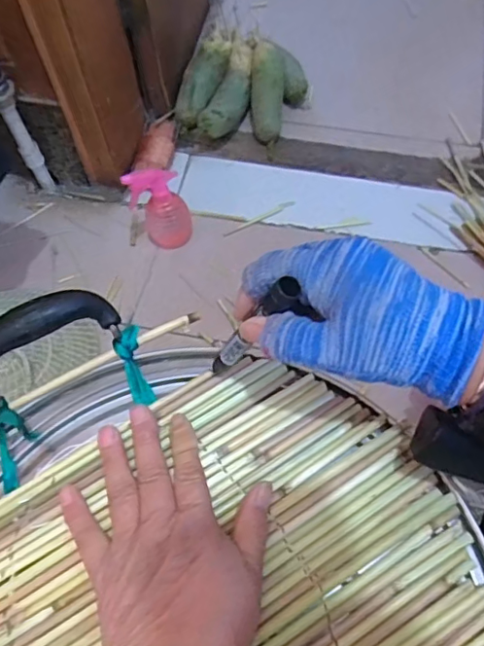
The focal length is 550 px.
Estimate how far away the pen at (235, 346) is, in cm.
33.7
